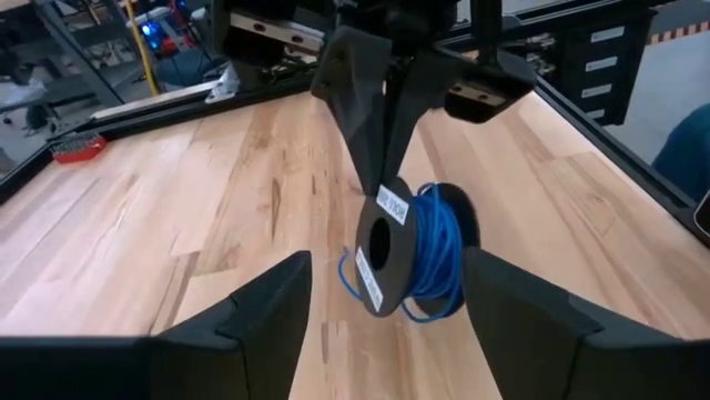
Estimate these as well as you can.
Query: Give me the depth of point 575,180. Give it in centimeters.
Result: About 29.4 centimeters.
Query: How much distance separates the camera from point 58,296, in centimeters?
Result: About 32.8 centimeters.
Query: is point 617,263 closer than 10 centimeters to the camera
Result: Nope.
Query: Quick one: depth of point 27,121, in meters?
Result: About 2.945 meters.
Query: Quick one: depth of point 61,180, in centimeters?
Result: About 52.4 centimeters.
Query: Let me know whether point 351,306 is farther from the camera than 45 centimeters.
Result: Nope.
